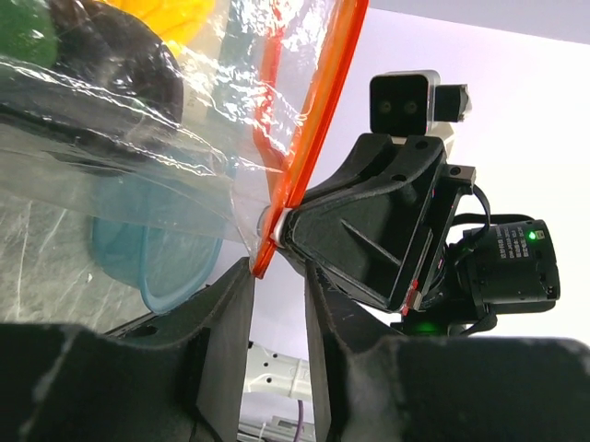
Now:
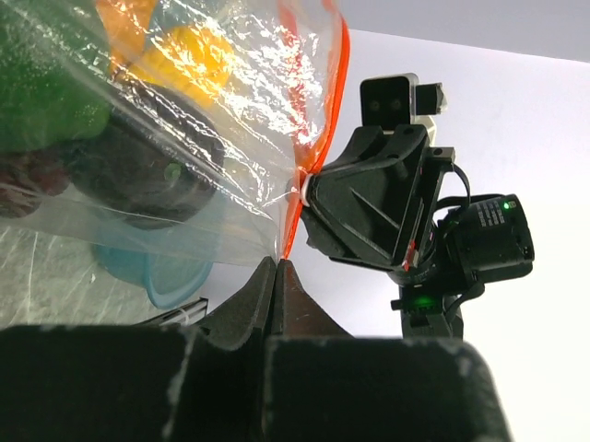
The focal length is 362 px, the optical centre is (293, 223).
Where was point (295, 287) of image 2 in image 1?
on the gripper
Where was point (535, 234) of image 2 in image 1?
[556, 236]
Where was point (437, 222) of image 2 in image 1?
[449, 245]
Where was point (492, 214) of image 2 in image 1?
[515, 244]
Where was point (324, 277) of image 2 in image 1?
hidden
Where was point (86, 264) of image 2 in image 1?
[82, 264]
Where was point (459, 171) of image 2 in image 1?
[479, 193]
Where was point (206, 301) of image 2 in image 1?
hidden
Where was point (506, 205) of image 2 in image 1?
[532, 235]
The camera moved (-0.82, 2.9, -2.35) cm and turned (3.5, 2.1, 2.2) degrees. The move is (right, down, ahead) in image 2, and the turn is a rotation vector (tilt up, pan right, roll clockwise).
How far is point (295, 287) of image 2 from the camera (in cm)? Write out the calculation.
In image 1: it moves with the camera, so can't triangulate
Estimated depth: about 10.8 cm
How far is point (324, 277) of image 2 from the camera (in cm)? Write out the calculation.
In image 1: hidden, so can't triangulate
Estimated depth: about 85.3 cm
